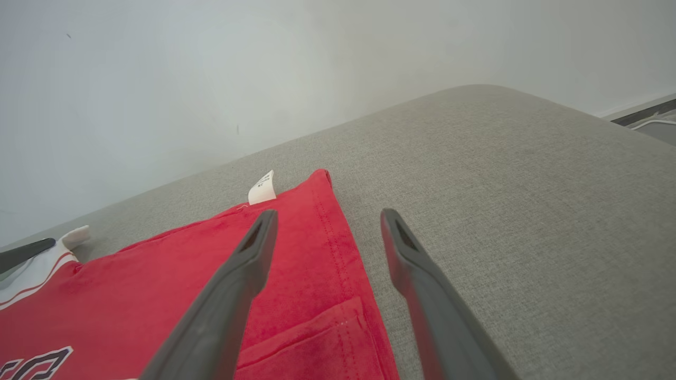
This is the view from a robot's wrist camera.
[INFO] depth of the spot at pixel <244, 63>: 46.3 cm
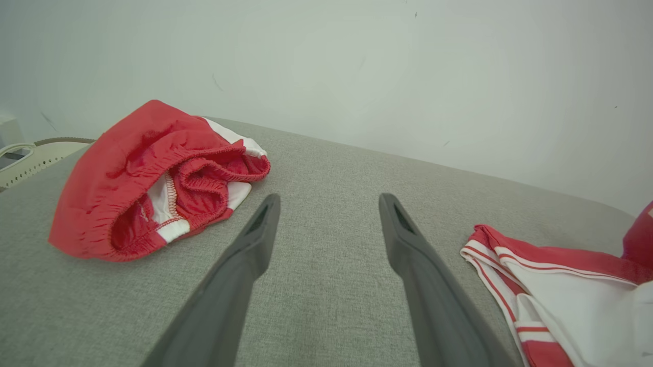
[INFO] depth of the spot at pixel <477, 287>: 20.7 cm
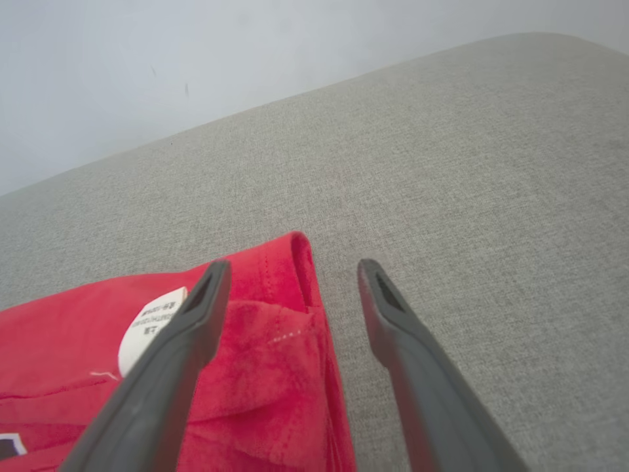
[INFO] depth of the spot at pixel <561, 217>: 15.3 cm
